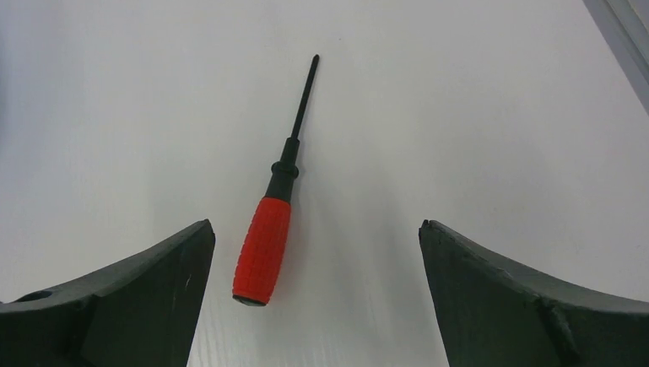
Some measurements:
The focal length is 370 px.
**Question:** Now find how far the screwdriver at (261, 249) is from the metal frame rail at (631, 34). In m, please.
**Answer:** 0.285 meters

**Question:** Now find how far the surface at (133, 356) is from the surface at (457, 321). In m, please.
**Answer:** 0.090 meters

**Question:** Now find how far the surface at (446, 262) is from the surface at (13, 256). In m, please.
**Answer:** 0.241 meters

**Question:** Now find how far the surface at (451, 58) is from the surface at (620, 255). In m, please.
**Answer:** 0.154 meters

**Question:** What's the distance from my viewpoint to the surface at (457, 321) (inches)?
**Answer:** 4.4 inches

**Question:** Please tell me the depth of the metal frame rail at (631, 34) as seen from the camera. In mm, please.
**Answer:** 251 millimeters

